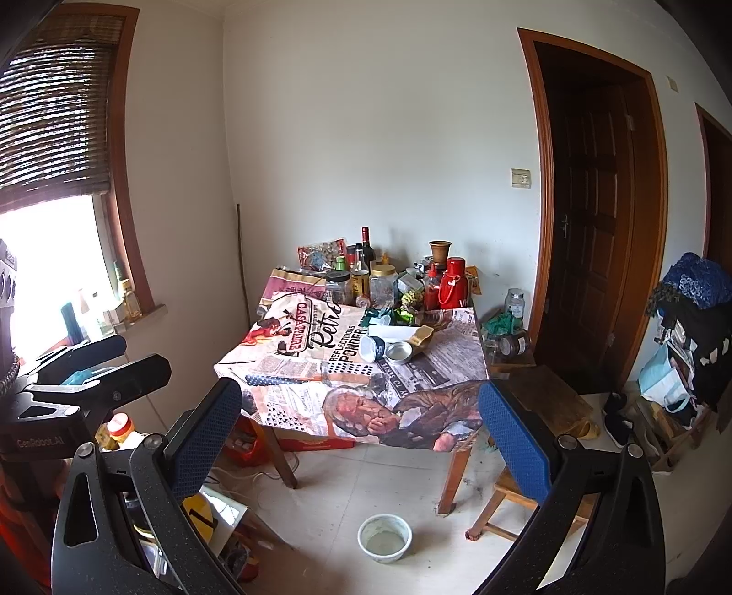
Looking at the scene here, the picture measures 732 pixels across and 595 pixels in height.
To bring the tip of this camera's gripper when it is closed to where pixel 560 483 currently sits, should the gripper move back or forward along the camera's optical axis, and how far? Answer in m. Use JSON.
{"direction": "back", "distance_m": 0.081}

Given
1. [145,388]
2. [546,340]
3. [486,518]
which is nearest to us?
[145,388]

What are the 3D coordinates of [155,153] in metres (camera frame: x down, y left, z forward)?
(-0.617, 0.840, 0.819)

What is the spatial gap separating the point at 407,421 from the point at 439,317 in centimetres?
42.5

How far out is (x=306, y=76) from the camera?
1004 millimetres

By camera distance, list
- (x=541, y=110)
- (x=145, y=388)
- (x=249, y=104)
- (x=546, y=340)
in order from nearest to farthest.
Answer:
(x=145, y=388) → (x=541, y=110) → (x=249, y=104) → (x=546, y=340)

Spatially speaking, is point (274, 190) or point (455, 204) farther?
point (274, 190)

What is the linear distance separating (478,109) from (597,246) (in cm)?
130.4

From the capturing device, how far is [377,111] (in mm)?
1025

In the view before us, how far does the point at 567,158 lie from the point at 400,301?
1.81 m

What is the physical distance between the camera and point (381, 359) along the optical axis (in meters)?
0.76

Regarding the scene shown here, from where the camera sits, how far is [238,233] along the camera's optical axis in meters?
1.44

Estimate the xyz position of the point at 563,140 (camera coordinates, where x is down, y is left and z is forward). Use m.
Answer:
(-1.215, -1.540, 1.422)

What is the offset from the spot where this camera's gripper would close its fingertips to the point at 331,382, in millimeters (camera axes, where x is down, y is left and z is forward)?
(163, 66, 553)

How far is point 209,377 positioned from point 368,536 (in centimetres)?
103.2

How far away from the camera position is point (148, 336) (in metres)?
0.89

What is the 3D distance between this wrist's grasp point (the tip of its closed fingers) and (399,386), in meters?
0.55

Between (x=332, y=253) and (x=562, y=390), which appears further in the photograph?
(x=332, y=253)

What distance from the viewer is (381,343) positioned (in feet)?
2.44

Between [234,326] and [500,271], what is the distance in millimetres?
1385

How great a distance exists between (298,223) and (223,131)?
0.70 m

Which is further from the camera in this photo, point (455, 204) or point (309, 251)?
point (309, 251)

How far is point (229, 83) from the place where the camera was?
1072mm

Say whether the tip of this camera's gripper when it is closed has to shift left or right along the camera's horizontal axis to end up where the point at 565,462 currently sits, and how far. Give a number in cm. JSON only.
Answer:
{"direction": "right", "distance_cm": 5.9}

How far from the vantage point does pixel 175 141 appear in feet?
2.97

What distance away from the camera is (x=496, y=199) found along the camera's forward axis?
1055 millimetres

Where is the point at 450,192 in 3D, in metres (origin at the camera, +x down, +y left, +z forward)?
(-0.471, -0.398, 1.101)
